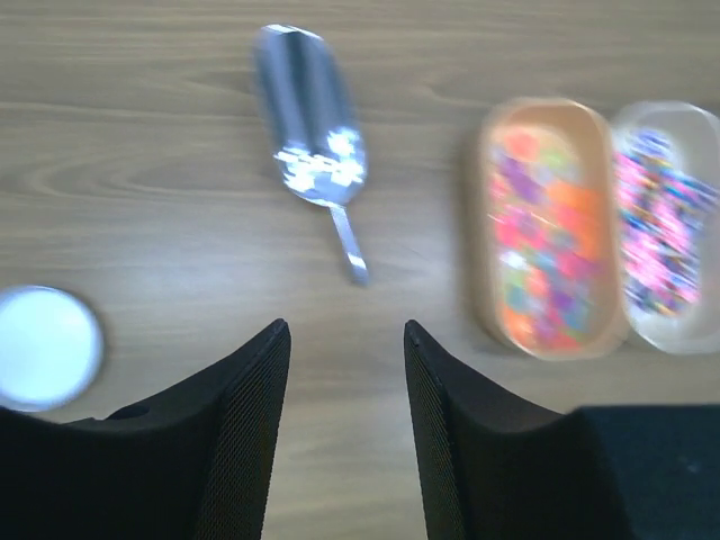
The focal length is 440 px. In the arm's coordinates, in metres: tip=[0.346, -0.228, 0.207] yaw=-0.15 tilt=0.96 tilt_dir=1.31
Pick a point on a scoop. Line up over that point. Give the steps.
Scoop: at (318, 146)
Going straight down, the gripper lands at: (317, 320)
Error right in the picture ≈ -0.003 m
Error up in the picture ≈ 0.119 m
Picture right, in the arm's axes = (cos(yaw), sin(yaw)) = (cos(-0.15), sin(-0.15)) = (0.989, -0.149)
Picture up, in the arm's axes = (-sin(yaw), cos(yaw)) = (0.149, 0.989)
Move = error right × picture right + error up × picture up = -0.003 × (0.989, -0.149) + 0.119 × (0.149, 0.989) = (0.015, 0.118) m
New position = tip + move = (0.346, -0.228) + (0.015, 0.118) = (0.361, -0.110) m
Length of the move = √(0.015² + 0.118²) = 0.119 m
Lined up before moving (within 0.02 m)? 0.119 ≥ 0.02, so no
